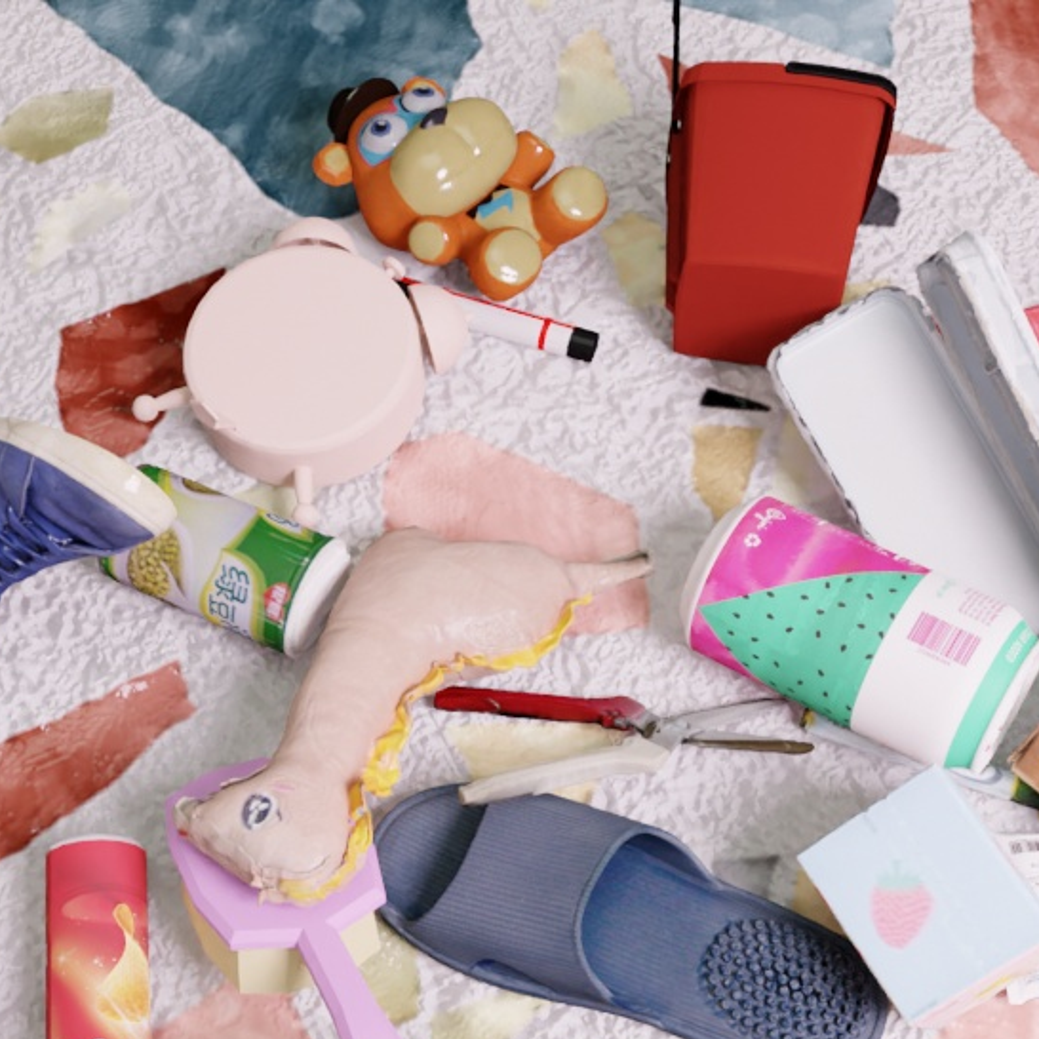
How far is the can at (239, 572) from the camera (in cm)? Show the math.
Opposite edges: (139, 470), (351, 559)
Physical size ≈ 12.2 cm
Size in the image = √((351 − 139)² + (559 − 470)²) = 230 px
Focal length ≈ 1750 px
Depth = focal length × physical size / size in the image = 1750 × 12.2 / 230 = 92.8 cm
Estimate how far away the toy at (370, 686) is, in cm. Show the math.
Opposite edges: (178, 828), (647, 560)
Physical size ≈ 26.4 cm
Size in the image = √((647 − 178)² + (828 − 560)²) = 540 px
Depth = focal length × physical size / size in the image = 1750 × 26.4 / 540 = 85.6 cm
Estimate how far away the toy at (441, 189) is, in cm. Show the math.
Opposite edges: (333, 100), (554, 250)
Physical size ≈ 15.5 cm
Size in the image = √((554 − 333)² + (250 − 100)²) = 267 px
Depth = focal length × physical size / size in the image = 1750 × 15.5 / 267 = 101.6 cm
